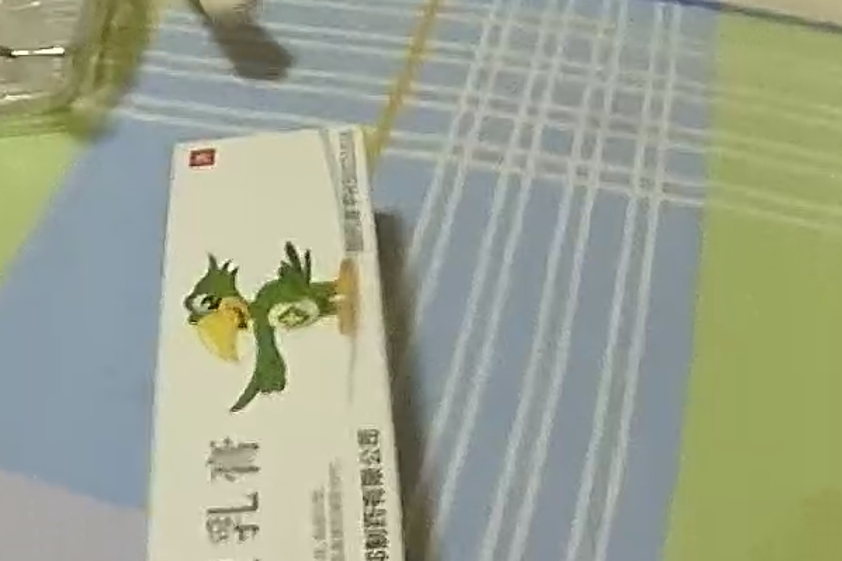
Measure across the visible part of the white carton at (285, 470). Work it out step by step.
Actual size ≈ 3.5 cm
Endpoints: (151, 476), (397, 466)
Apparent size = √((397 - 151)² + (476 - 466)²) = 246 px
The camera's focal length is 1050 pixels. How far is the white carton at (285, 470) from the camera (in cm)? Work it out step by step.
Depth = focal length · actual size / apparent size = 1050 · 3.5 / 246 = 14.9 cm
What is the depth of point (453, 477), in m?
0.188
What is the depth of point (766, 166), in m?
0.221
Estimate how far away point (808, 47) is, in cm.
24.1
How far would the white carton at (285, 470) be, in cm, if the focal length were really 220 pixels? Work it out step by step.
Depth = focal length · actual size / apparent size = 220 · 3.5 / 246 = 3.1 cm
